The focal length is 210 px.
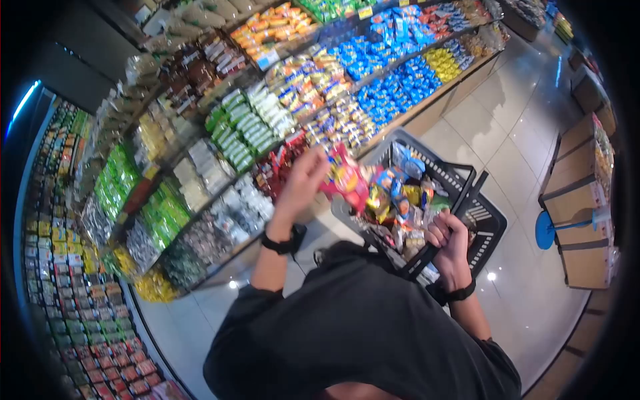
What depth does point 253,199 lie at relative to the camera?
0.940 meters

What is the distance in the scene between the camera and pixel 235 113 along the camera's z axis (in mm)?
689

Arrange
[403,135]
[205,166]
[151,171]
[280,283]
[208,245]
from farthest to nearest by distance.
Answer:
[208,245] > [205,166] > [151,171] > [403,135] > [280,283]

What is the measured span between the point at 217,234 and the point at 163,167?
18.12 inches

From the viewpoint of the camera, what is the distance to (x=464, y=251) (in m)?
0.303

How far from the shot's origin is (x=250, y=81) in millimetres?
678

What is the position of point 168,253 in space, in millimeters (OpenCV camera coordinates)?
(-904, 329, 1009)

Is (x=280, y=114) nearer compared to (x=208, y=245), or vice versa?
(x=280, y=114)

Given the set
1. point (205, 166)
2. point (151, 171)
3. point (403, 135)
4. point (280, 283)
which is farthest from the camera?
point (205, 166)

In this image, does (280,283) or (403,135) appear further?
(403,135)

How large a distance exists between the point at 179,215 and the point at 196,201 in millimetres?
115

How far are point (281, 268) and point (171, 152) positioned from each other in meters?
0.687

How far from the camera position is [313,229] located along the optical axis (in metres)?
1.588

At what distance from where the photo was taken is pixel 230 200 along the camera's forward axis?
3.093ft

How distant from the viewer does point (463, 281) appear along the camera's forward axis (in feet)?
0.967

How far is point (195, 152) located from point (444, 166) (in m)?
0.960

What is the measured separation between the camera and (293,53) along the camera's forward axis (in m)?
0.670

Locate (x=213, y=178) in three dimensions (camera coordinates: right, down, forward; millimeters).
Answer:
(-421, -94, 785)

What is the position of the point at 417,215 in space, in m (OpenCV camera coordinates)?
(0.326, 0.047, 0.585)

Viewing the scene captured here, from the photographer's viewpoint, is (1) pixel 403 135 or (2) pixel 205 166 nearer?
(1) pixel 403 135

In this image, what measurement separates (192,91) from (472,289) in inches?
35.69

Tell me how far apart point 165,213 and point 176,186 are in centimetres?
13.7

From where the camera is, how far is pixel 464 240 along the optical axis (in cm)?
30.4
